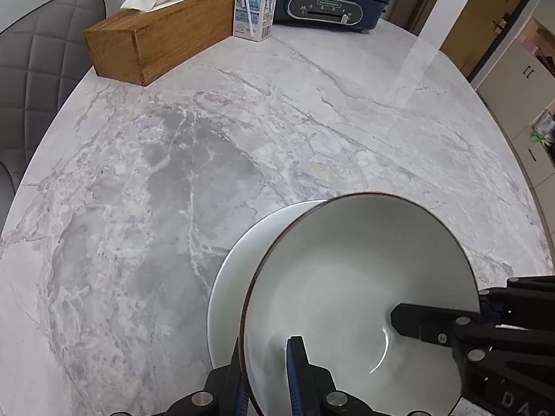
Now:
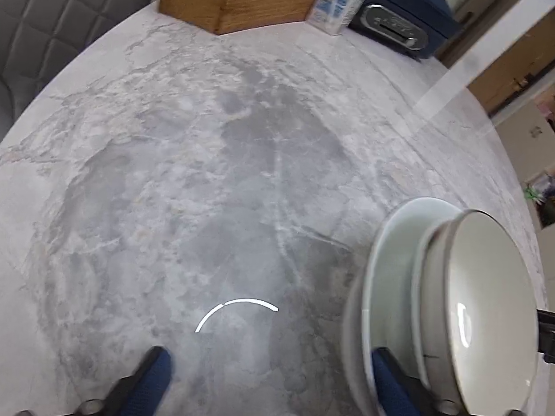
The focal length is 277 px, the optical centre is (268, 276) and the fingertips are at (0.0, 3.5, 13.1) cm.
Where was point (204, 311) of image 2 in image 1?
[144, 325]
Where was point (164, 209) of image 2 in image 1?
[113, 259]
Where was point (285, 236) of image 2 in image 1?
[197, 259]
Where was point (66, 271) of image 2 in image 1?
[61, 313]
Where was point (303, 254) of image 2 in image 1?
[213, 271]
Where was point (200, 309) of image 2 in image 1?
[142, 325]
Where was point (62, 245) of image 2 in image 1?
[56, 297]
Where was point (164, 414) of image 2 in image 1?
[128, 399]
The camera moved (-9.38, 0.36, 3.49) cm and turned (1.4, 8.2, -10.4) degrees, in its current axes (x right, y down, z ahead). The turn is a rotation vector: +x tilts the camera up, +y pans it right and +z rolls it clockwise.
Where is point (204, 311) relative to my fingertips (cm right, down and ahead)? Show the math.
In image 1: (144, 325)
Lens distortion: too large to triangulate
Estimated depth: about 14.4 cm
Right of the camera: about -3.5 cm
Down from the camera: about 1.9 cm
From the fingertips = (right, down, depth) - fingertips = (-3.5, 1.9, 14.4) - (0.0, 3.5, 13.1) = (-3.5, -1.6, 1.3) cm
Between the fingers? no
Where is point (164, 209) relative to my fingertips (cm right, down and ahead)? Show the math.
In image 1: (113, 259)
Lens distortion: too large to triangulate
Estimated depth: about 15.2 cm
Right of the camera: about -6.2 cm
Down from the camera: about -4.0 cm
From the fingertips = (right, down, depth) - fingertips = (-6.2, -4.0, 15.2) - (0.0, 3.5, 13.1) = (-6.2, -7.5, 2.1) cm
Between the fingers? no
